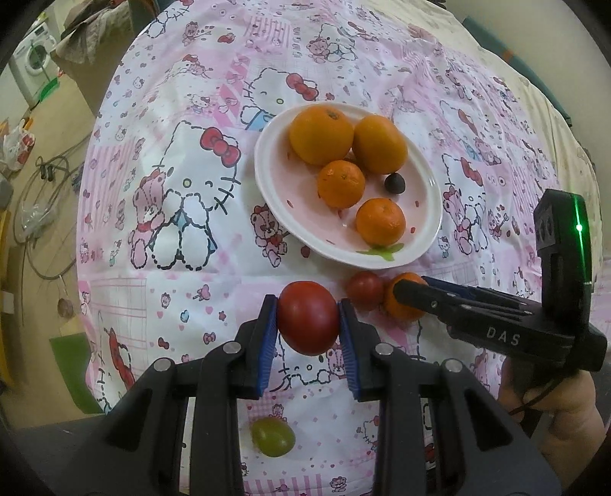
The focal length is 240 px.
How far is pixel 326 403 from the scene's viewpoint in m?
0.152

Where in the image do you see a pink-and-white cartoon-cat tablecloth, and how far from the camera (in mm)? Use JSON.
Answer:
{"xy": [183, 183], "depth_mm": 168}

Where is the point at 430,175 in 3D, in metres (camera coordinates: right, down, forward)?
(0.143, -0.080, 0.237)

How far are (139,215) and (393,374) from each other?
0.202 metres

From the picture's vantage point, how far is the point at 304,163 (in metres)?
0.224

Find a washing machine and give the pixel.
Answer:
(32,57)

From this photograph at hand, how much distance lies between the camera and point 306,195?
0.213 metres

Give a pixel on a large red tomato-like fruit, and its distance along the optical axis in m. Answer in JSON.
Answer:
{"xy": [307, 322], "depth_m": 0.102}

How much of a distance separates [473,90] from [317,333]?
2.102 ft

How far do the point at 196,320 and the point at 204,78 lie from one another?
0.266 meters

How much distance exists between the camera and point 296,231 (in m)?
0.174

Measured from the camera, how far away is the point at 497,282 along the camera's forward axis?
225 millimetres

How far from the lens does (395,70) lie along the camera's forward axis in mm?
327

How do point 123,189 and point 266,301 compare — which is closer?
point 266,301

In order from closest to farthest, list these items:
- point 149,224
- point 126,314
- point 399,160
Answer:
point 126,314 < point 149,224 < point 399,160

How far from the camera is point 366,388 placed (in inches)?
2.41

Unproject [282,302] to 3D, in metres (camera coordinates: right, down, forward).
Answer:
(-0.012, 0.028, 0.110)

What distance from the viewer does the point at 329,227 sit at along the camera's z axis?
0.679 feet

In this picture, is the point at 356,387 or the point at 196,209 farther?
the point at 196,209

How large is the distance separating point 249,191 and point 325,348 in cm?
14.2

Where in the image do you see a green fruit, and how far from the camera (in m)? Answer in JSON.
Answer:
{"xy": [272, 435], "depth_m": 0.118}
